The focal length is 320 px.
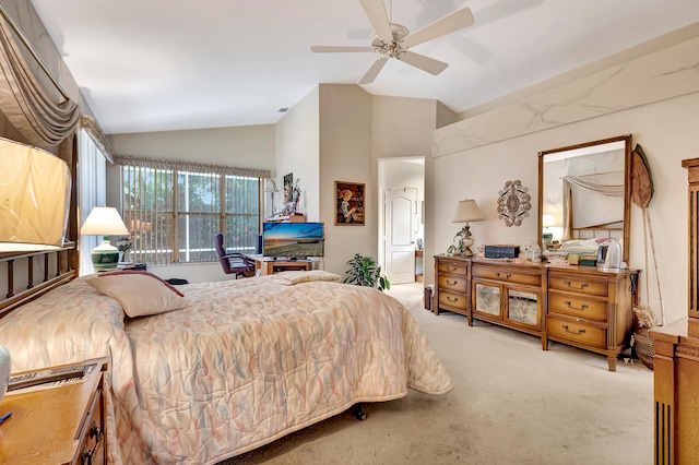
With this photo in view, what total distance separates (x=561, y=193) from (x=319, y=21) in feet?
9.91

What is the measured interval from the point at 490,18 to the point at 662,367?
3.15 metres

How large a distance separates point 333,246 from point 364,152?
1.59m

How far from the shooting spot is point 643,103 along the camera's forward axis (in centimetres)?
288

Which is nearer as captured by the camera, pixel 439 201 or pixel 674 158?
pixel 674 158

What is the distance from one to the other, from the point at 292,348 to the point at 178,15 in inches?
106

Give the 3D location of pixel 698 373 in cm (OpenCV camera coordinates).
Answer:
(113, 46, 104)

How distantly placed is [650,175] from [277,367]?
11.4 ft

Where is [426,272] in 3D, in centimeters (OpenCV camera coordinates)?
(124, 64, 519)

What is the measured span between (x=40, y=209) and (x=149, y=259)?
5.36m

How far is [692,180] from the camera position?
1.07 metres

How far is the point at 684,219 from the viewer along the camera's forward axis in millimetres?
2686

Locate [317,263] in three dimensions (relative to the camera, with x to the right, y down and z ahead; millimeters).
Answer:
(-493, 476, 4945)

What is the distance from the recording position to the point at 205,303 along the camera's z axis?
1.99m

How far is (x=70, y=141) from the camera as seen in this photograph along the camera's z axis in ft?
7.97

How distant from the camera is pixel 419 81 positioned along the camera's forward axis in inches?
177

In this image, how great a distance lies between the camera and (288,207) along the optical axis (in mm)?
5590

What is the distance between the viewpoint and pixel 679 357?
1.07 m

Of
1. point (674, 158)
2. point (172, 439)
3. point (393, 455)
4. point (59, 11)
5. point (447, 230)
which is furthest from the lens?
point (447, 230)

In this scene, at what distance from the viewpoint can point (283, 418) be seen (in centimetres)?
161

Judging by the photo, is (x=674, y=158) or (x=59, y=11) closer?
(x=59, y=11)

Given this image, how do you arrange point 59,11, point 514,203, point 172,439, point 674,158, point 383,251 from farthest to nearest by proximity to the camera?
point 383,251, point 514,203, point 674,158, point 59,11, point 172,439

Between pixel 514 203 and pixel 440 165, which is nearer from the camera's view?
pixel 514 203
